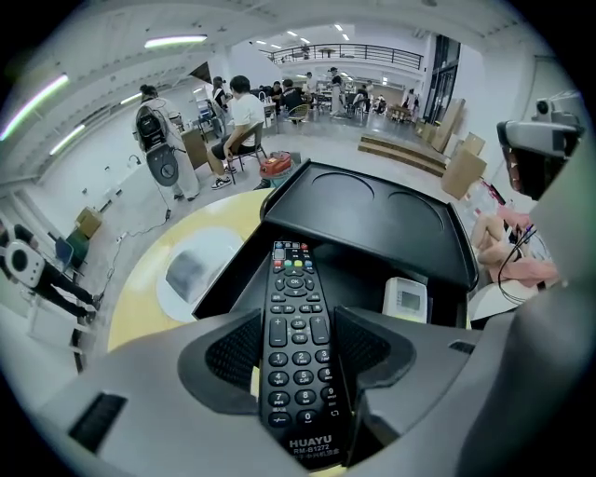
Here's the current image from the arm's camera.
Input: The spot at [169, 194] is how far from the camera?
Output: 176.7 cm
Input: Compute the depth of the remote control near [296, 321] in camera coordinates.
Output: 8.6 cm
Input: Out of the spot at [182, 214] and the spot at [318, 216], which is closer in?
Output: The spot at [318, 216]
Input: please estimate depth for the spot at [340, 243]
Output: 12.4 cm
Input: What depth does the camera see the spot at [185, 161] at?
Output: 132.3 cm
